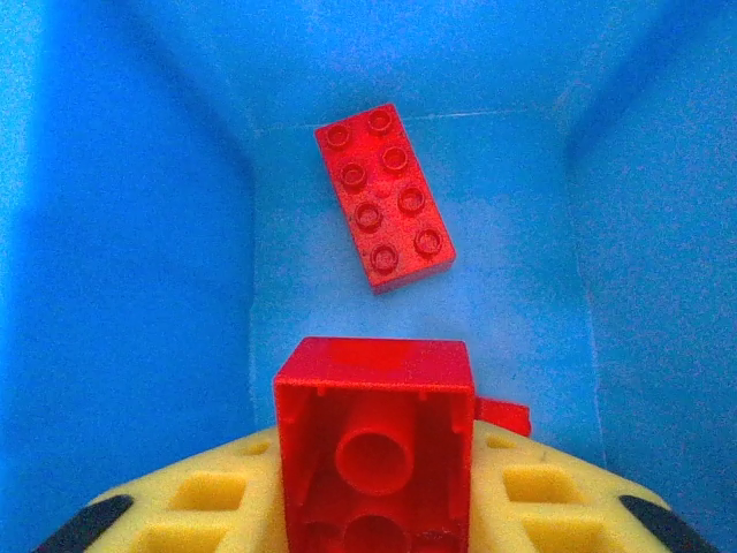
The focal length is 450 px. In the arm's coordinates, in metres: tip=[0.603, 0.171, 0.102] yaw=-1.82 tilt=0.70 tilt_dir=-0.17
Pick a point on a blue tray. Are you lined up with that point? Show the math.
Blue tray: at (115, 230)
Where the gripper would land if lowered vertically: (375, 447)
Offset right in the picture: about -0.054 m
Offset up in the picture: about 0.045 m
Picture right, in the arm's axes = (cos(yaw), sin(yaw)) = (cos(-1.82), sin(-1.82)) = (-0.247, -0.969)
Picture up, in the arm's axes = (-sin(yaw), cos(yaw)) = (0.969, -0.247)
Move = offset right * picture right + offset up * picture up = -0.054 * (-0.247, -0.969) + 0.045 * (0.969, -0.247) = (0.057, 0.041) m
New position = tip + move = (0.603, 0.171) + (0.057, 0.041) = (0.660, 0.212) m
Length of the move = sqrt(0.057^2 + 0.041^2) = 0.070 m
Lined up (within 0.02 m)? 0.070 >= 0.02, so no
